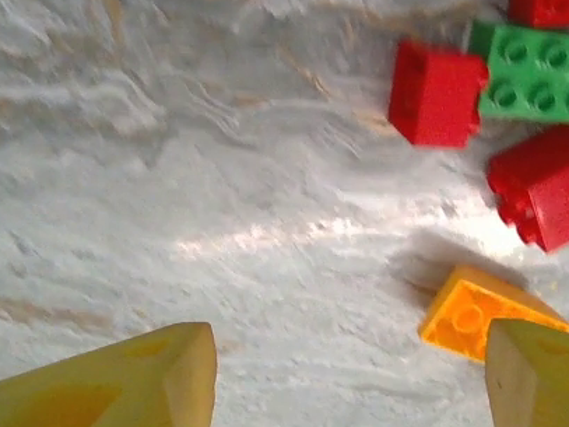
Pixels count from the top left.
In this wrist-cam shot, is the long green brick at (550,77) on the left or the right side of the fingers? Answer in a sentence.
Answer: Measured against the claw, the long green brick at (550,77) lies right.
In this wrist-cam shot, is the small orange brick at (471,298) on the left or the right side of the fingers? Answer in a sentence.
Answer: Measured against the claw, the small orange brick at (471,298) lies right.
In this wrist-cam shot, is the red block at (559,182) on the left or the right side of the fingers? Answer in a sentence.
Answer: Measured against the claw, the red block at (559,182) lies right.
What is the projected distance from the fingertips to the small orange brick at (471,298) along the approach direction? Answer in a sentence.
Answer: Looking down the gripper's axis, the fingertips are behind the small orange brick at (471,298) by 10.8 cm.
